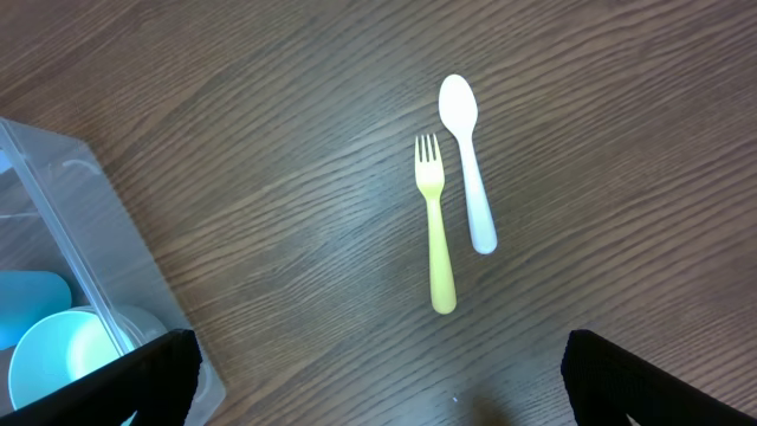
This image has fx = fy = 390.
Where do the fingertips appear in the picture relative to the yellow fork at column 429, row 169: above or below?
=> In the picture, the fingertips are below the yellow fork at column 429, row 169.
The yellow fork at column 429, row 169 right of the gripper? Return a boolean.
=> True
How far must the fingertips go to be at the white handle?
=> Around 266 millimeters, I'd say.
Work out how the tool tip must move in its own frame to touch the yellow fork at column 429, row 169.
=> It's 48 millimeters to the right, 39 millimeters down and 259 millimeters forward.
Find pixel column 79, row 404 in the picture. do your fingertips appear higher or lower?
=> In the picture, the fingertips appear higher than pixel column 79, row 404.
